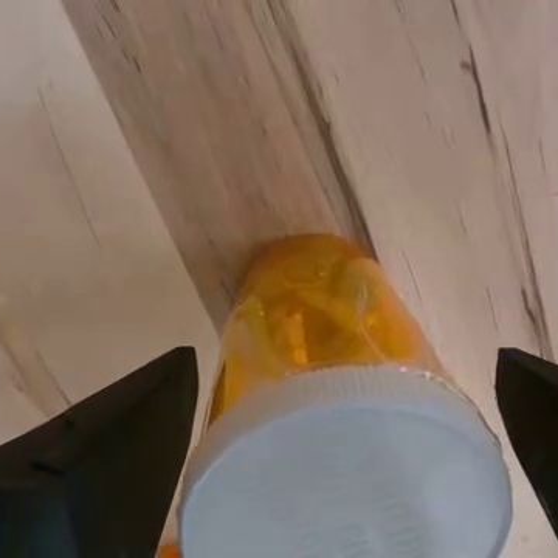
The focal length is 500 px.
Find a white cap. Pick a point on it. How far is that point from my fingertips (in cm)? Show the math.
Where the fingertips would meet: at (355, 367), depth: about 10.9 cm
White cap: at (347, 467), depth: about 6.3 cm
Forward = object depth - fingertip depth = 6.3 - 10.9 = -4.6 cm
Right of the fingertips: about -0.5 cm
Down from the fingertips: about 0.5 cm
Straight-line distance = sqrt(forward^2 + right^2 + down^2) = sqrt((-4.6)^2 + (-0.5)^2 + 0.5^2) = 4.7 cm
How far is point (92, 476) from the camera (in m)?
0.064
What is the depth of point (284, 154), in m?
0.110
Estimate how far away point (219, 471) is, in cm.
6.1
